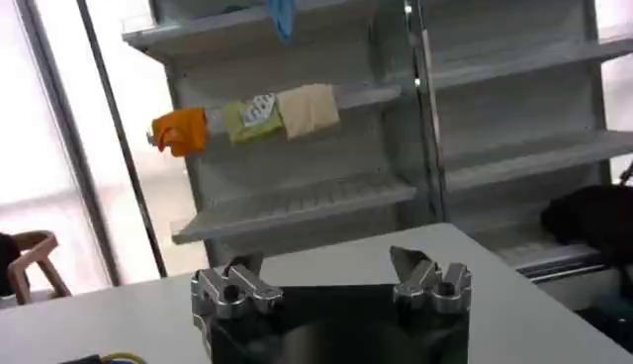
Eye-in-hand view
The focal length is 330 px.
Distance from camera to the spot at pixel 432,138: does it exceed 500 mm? yes
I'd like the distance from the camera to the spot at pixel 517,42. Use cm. 144.2 cm
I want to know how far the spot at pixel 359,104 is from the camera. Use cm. 113.2 cm
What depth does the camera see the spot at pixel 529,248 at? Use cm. 133.3 cm
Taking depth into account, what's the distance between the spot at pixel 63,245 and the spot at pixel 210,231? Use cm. 128.7 cm
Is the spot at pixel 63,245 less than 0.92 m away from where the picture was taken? no
